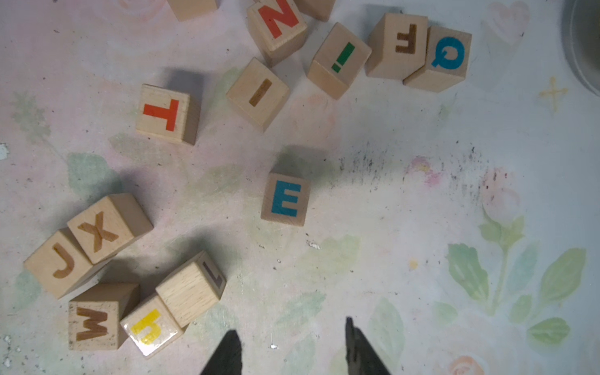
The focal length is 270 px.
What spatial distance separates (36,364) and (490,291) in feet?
1.152

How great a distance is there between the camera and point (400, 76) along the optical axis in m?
0.209

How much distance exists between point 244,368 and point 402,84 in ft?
0.778

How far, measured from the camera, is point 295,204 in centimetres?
17.9

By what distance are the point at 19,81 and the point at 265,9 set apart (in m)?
0.179

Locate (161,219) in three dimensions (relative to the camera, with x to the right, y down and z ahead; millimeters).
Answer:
(-102, 22, 195)

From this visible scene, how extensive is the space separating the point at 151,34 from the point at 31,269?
163mm

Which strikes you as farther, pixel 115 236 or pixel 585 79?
pixel 585 79

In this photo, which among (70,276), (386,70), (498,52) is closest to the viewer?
(70,276)

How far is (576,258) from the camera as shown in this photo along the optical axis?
245 mm

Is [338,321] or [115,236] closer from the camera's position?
[115,236]

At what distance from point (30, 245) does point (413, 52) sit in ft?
0.965

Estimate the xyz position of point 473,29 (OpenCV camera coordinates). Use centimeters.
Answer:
(13.7, -11.7, 22.2)

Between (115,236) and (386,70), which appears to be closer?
(115,236)

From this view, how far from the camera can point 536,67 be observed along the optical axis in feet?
0.759

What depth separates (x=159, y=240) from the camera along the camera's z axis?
7.70 inches

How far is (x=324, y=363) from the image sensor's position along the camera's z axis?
0.715ft

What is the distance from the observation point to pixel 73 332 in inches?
6.43

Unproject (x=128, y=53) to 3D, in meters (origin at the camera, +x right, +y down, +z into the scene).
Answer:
(-0.124, -0.090, 0.187)

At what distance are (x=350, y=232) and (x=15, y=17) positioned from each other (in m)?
0.279

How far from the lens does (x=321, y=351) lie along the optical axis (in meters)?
0.217

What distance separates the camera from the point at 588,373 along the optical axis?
253 mm

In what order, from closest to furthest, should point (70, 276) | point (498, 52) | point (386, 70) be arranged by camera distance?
point (70, 276)
point (386, 70)
point (498, 52)
